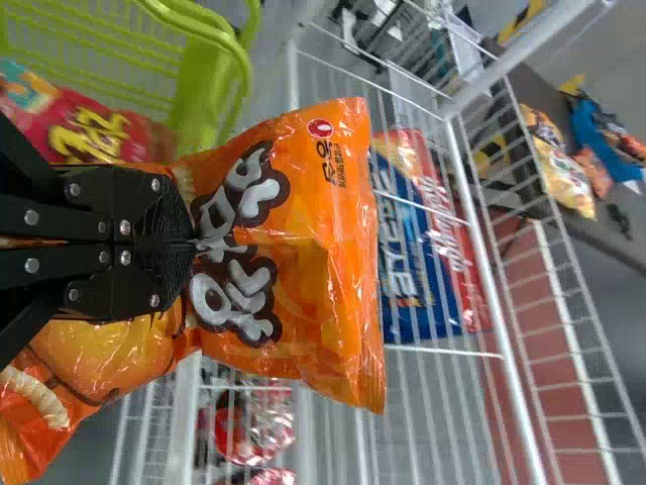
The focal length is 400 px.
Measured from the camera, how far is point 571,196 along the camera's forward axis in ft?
3.528

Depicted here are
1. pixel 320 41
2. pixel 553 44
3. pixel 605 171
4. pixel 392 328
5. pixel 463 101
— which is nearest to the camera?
pixel 392 328

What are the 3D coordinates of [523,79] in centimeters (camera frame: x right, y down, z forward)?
(70.1, -57.7, 141.2)

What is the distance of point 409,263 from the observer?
45.5 cm

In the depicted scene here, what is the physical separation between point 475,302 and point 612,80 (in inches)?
68.48

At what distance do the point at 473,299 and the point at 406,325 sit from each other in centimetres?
8.8

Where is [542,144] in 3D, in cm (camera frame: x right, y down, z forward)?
(60.4, -26.8, 111.0)

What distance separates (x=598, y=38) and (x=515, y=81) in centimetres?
61.3

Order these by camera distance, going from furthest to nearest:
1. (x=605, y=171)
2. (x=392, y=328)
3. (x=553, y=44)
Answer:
(x=553, y=44) → (x=605, y=171) → (x=392, y=328)

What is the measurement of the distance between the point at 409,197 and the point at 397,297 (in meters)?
0.125

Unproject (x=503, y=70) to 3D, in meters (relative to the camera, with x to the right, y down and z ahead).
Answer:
(0.222, -0.215, 0.499)

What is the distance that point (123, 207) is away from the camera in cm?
12.6

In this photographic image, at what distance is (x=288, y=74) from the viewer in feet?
1.377

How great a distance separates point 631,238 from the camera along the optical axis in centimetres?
130.3

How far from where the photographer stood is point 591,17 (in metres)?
1.610

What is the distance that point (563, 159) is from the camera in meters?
1.134

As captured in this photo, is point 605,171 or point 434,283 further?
point 605,171

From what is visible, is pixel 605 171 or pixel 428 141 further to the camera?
pixel 605 171

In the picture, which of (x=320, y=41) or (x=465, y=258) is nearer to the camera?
(x=465, y=258)

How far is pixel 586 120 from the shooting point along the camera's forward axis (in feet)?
4.547

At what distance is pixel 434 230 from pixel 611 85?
1.721 metres

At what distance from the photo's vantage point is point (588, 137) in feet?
4.517

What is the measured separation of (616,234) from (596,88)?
0.810 m
